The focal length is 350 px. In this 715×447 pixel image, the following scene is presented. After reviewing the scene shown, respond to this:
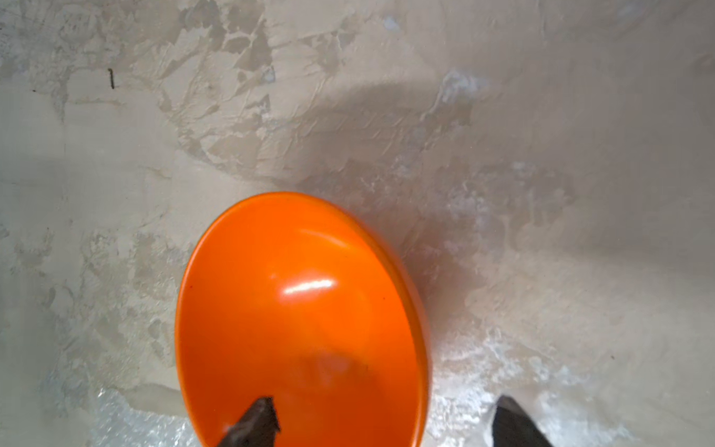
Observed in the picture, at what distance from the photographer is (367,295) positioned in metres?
0.167

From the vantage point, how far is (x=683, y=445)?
0.386ft

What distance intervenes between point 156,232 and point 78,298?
0.114 m

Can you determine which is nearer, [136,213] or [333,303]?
[333,303]

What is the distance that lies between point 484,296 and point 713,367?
79 millimetres

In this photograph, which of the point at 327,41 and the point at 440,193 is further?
the point at 327,41

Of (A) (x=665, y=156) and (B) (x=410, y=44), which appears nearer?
(A) (x=665, y=156)

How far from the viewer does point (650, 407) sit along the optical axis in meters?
0.122

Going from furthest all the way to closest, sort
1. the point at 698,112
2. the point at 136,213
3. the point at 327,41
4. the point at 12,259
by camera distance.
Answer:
the point at 12,259 → the point at 136,213 → the point at 327,41 → the point at 698,112

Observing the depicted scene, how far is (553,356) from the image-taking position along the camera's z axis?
0.452 feet

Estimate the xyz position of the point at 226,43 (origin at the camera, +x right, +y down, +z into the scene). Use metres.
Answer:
(-0.080, -0.104, 0.225)

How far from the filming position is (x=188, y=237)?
24.4cm

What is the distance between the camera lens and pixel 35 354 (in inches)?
13.65

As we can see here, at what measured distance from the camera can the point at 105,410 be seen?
28.9 cm

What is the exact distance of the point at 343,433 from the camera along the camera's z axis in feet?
0.513

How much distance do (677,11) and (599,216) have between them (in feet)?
0.236

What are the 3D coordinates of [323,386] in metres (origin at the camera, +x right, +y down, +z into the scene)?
(-0.016, 0.073, 0.172)

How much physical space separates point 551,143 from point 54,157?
1.273 feet

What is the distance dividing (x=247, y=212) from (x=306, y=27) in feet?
0.357

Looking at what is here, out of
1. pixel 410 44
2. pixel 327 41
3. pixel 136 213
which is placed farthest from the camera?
pixel 136 213

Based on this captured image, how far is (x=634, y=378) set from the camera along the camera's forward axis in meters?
0.124

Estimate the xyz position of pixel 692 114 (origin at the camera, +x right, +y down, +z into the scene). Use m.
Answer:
(0.118, -0.036, 0.115)

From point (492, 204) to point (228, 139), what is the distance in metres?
0.162
